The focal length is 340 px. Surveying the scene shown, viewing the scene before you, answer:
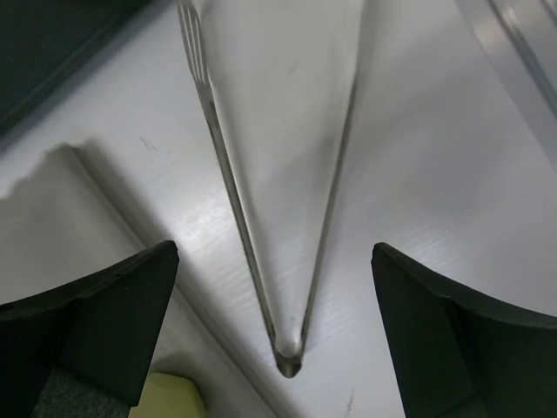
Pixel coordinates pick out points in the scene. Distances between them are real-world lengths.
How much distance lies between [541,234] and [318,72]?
193 millimetres

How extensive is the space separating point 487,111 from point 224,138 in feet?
0.595

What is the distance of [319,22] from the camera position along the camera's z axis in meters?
0.228

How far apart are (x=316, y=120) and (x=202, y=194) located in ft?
0.323

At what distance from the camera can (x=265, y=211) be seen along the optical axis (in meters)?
0.250

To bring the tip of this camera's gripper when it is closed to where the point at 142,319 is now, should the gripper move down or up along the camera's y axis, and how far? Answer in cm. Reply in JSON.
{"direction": "down", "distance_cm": 1.9}

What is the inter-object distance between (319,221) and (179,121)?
0.408 feet

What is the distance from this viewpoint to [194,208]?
0.254 m

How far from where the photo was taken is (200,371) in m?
0.258

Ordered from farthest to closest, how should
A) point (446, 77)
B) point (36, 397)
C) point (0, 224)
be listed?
point (0, 224) > point (446, 77) > point (36, 397)

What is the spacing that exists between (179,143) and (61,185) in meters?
0.087

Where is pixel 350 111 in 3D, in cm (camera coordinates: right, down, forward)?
(4.4, -6.6, 23.5)

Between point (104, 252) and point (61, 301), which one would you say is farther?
point (104, 252)

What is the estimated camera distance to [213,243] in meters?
0.257

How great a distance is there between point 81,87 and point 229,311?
19.9cm

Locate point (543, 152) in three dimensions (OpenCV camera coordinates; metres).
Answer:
(0.175, -0.036, 0.230)

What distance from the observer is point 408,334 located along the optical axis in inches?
4.13

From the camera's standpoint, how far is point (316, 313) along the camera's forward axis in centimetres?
25.9

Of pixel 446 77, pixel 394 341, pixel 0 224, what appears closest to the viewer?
pixel 394 341

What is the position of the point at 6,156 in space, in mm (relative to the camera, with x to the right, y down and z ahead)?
(-215, -39, 259)

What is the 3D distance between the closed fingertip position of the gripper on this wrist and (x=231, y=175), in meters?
0.113

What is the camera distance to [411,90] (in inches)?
9.06

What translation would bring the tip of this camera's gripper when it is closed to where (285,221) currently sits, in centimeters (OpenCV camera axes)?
(0.5, -0.8, 10.1)

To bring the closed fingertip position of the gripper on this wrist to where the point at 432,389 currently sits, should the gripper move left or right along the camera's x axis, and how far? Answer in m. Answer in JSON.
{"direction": "right", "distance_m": 0.044}

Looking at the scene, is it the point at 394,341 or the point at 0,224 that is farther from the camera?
the point at 0,224

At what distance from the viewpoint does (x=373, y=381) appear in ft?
0.865

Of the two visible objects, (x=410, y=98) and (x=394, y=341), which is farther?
(x=410, y=98)
